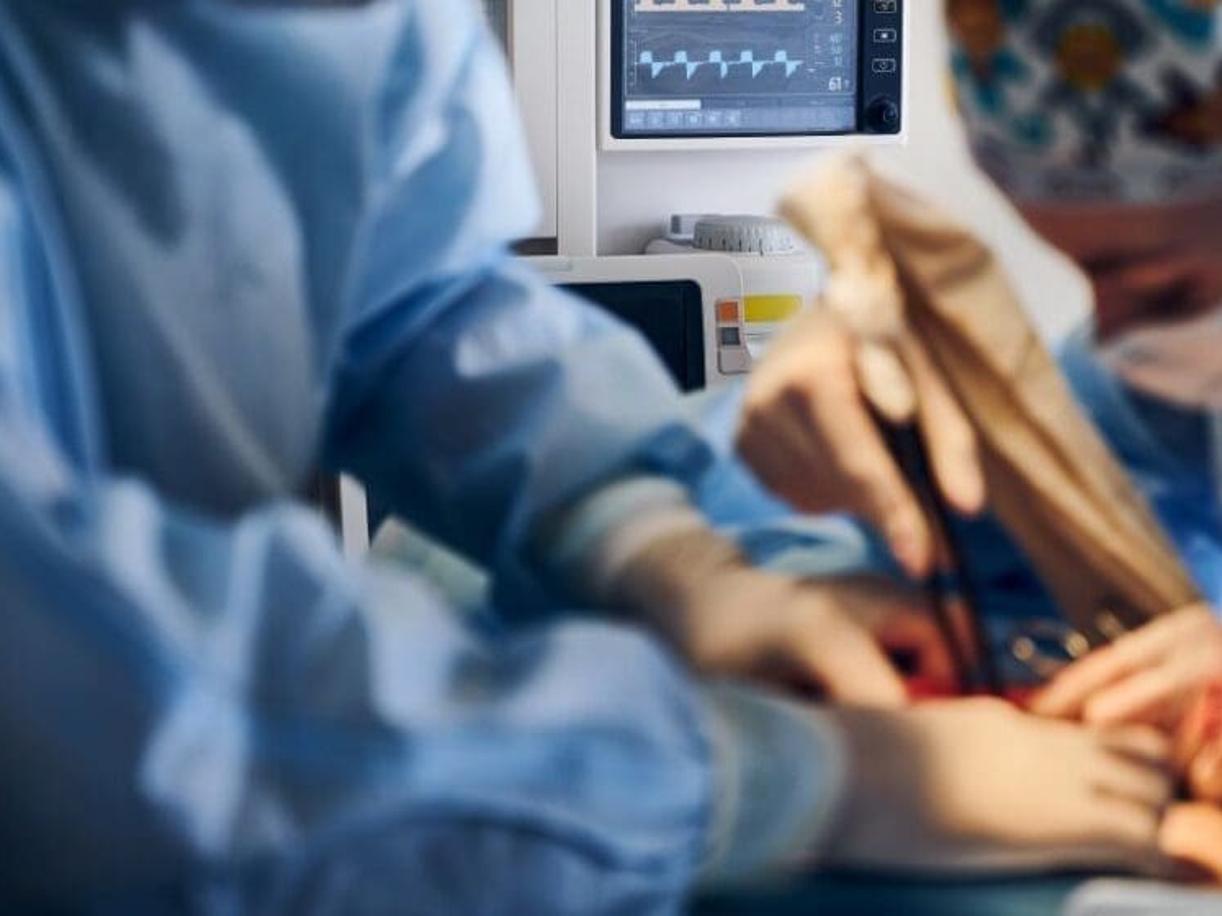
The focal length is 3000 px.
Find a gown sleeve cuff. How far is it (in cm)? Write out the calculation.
Location: (769, 782)
Edges: (759, 874), (774, 695)
Apparent size = sqrt((774 - 759)^2 + (874 - 695)^2) = 180 px
Physical size ≈ 7.8 cm
Distance = focal length * physical size / apparent size = 3000 * 7.8 / 180 = 130.0 cm
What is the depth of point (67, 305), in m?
1.30
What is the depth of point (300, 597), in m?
1.22
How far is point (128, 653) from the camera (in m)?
1.16
